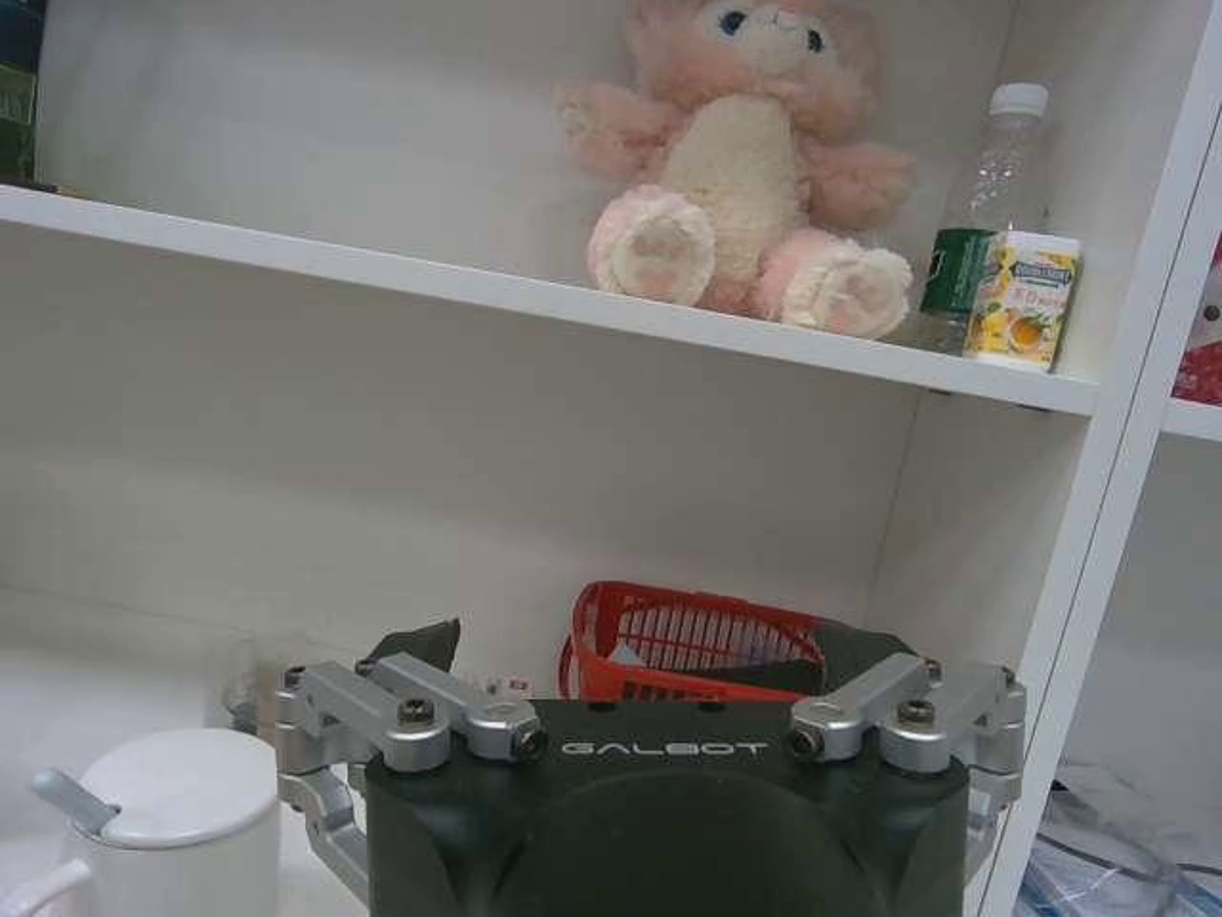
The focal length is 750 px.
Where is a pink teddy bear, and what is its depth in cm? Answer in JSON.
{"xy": [736, 157], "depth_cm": 49.0}
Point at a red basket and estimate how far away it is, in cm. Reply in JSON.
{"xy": [680, 631], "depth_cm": 66.0}
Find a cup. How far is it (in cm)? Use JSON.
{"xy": [188, 849], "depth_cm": 30.5}
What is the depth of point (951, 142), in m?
0.595
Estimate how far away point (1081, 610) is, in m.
0.414
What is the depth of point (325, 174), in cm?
61.9
